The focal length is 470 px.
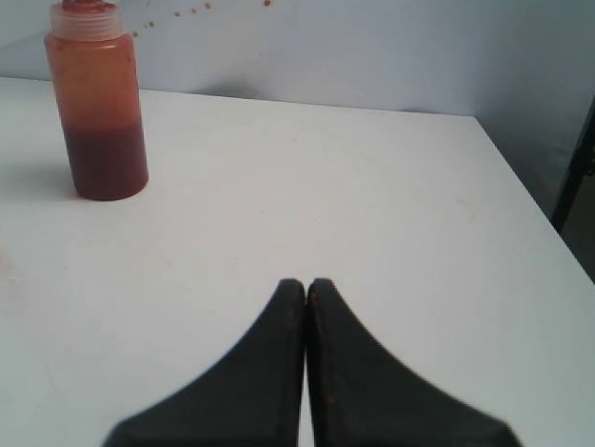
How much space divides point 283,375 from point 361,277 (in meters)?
0.336

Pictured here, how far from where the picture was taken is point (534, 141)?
0.748 metres

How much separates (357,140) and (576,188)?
15.40 inches

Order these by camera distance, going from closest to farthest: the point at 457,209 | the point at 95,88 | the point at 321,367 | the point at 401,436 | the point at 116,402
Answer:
the point at 401,436 < the point at 321,367 < the point at 116,402 < the point at 95,88 < the point at 457,209

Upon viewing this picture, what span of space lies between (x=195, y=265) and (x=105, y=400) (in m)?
0.132

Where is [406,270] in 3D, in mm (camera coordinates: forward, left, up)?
(417, -96, -41)

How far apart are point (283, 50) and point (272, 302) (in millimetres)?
643

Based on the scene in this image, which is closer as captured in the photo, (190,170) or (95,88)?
(95,88)

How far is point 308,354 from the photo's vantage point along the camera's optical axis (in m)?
0.106

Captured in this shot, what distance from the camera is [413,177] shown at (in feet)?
1.826

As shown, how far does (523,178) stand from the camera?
2.586ft

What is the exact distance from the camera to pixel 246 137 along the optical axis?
1.995ft

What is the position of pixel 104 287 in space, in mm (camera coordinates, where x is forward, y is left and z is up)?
(372, 151, -50)

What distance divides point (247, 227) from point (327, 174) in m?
0.140

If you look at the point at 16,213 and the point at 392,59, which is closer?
the point at 16,213

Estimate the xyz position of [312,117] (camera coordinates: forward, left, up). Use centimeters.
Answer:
(68.2, -2.2, 15.5)

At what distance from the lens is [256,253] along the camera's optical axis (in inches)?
16.53

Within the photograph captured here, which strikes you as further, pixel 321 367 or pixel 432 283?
pixel 432 283

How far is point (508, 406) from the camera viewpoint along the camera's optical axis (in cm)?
31.4

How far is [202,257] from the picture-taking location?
1.339 ft

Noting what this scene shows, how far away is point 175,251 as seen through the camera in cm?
41.3

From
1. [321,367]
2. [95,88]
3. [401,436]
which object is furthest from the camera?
[95,88]

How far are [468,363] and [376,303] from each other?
0.079 m
